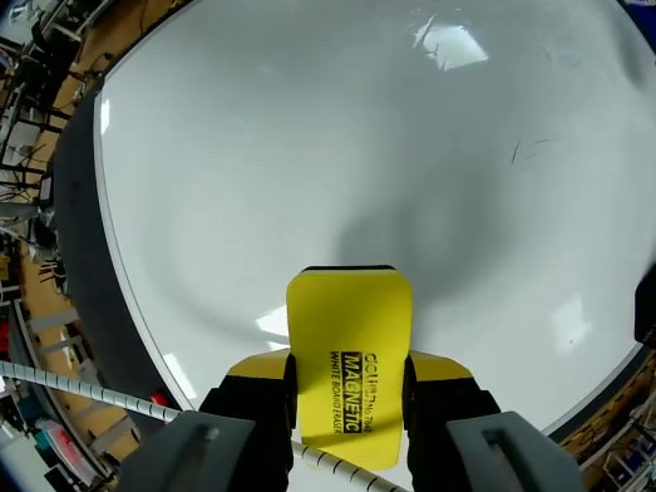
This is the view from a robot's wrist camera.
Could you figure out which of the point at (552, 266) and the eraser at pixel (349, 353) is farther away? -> Looks like the point at (552, 266).
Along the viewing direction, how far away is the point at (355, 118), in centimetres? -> I'd say 15.8cm.
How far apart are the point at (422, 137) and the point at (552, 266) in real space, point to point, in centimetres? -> 13.5cm
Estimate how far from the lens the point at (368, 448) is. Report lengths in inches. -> Approximately 3.5in.
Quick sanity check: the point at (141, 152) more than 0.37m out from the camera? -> nope
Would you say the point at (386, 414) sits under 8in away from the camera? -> yep
